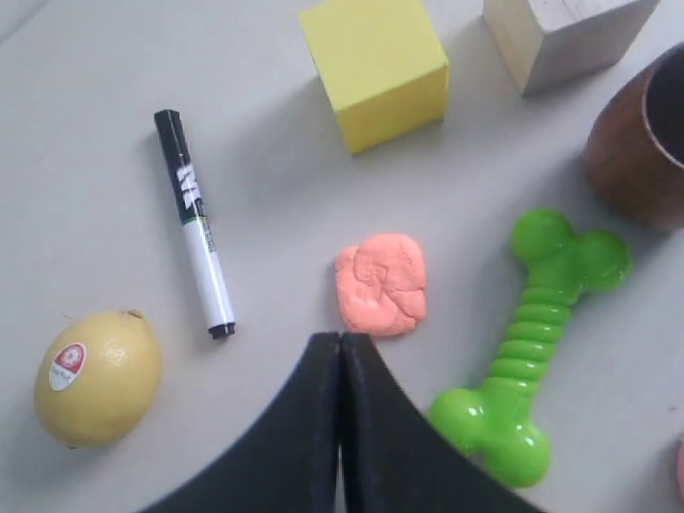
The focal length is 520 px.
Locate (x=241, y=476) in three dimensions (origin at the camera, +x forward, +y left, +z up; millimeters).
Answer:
(65, 12, -30)

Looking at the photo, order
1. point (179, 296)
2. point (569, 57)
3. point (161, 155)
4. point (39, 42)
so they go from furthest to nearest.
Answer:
1. point (39, 42)
2. point (161, 155)
3. point (179, 296)
4. point (569, 57)

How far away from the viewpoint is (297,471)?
66 millimetres

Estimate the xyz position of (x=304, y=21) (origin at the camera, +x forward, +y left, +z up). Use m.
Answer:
(0.275, 0.019, 0.110)

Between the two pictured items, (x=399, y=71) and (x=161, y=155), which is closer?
(x=399, y=71)

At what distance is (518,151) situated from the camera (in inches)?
11.98

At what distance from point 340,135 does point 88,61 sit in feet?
0.605

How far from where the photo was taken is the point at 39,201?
34.2 centimetres

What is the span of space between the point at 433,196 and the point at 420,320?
7.2cm

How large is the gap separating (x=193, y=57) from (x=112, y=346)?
195 mm

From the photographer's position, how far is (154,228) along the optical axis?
1.071 feet

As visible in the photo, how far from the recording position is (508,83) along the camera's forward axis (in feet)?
1.032

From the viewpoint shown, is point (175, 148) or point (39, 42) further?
point (39, 42)

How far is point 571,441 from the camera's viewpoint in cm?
26.6

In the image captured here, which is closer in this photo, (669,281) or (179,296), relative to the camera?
(669,281)

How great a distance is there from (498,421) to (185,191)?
21.1 cm

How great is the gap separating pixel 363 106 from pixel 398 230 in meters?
0.076

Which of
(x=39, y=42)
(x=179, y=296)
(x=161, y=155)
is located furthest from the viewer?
(x=39, y=42)

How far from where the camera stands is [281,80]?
0.337 meters

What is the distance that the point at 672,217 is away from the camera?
0.247m

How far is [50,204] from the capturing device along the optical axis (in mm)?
340

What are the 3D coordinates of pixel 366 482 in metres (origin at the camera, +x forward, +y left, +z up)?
(0.065, -0.003, -0.031)

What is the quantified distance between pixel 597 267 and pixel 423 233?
3.55 inches
